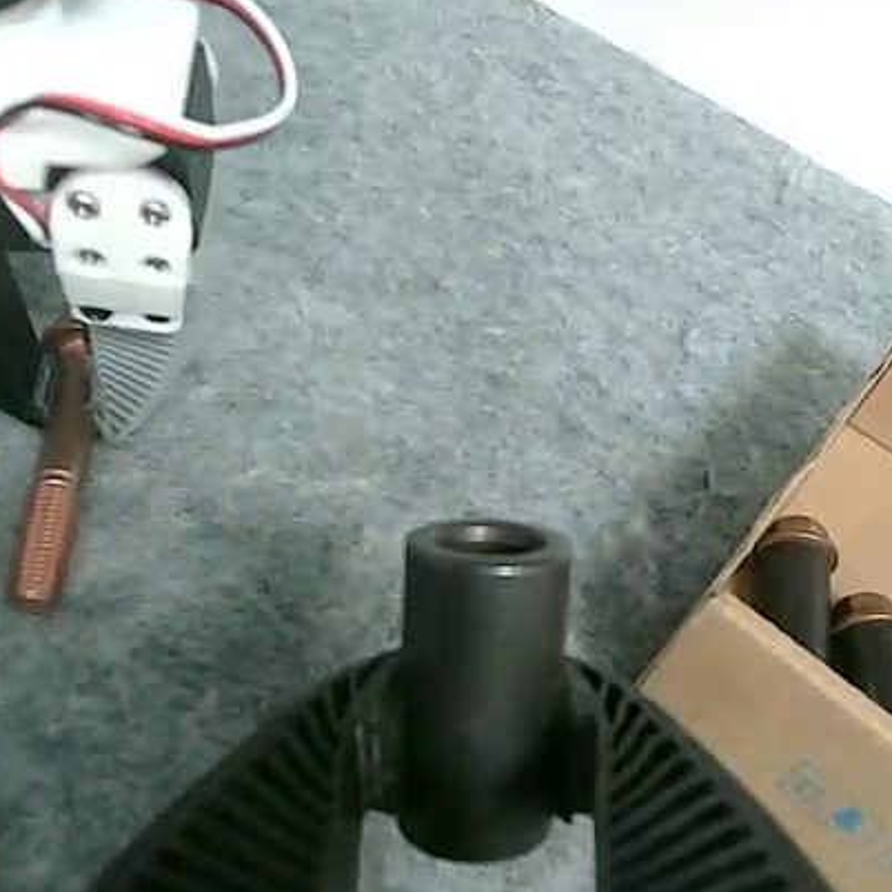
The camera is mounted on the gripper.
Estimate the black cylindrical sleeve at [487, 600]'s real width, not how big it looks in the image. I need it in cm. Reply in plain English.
A grasp on the black cylindrical sleeve at [487, 600] requires a jaw opening of about 2.0 centimetres.
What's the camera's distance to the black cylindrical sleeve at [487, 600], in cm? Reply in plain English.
The depth of the black cylindrical sleeve at [487, 600] is 11.0 centimetres.
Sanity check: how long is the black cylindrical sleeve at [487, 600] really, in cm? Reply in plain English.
From one end to the other, the black cylindrical sleeve at [487, 600] is roughly 4.0 centimetres.
